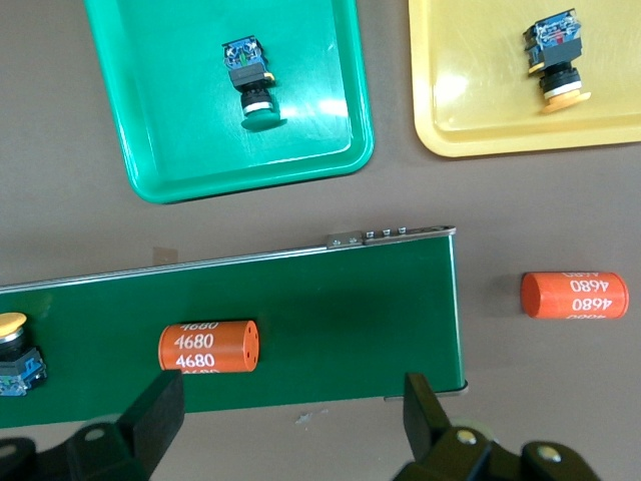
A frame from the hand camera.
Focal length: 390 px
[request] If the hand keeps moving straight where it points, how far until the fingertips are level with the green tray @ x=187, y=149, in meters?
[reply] approximately 0.265 m
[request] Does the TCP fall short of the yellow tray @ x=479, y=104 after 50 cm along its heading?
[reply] nope
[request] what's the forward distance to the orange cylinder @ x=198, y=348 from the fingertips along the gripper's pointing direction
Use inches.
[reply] approximately 7.2 in
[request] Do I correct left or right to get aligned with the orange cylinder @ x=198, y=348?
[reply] left
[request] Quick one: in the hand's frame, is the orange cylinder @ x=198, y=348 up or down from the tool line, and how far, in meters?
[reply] down: 0.058 m
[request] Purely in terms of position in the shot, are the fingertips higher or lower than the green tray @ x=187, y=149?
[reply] lower
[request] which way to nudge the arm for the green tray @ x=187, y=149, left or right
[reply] left
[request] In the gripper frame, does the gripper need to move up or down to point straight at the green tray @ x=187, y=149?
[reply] up
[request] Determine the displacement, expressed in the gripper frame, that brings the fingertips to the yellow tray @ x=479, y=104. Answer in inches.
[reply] right: 6.5 in, up: 6.6 in and forward: 9.1 in
